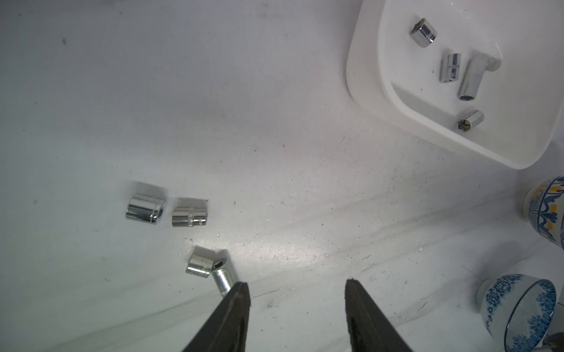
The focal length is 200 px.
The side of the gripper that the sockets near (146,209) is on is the left.
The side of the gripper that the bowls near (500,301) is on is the right.
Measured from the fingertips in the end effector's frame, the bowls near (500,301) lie 12.4 in right, 7.9 in down and 4.7 in forward.
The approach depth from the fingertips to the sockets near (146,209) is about 2.6 in.
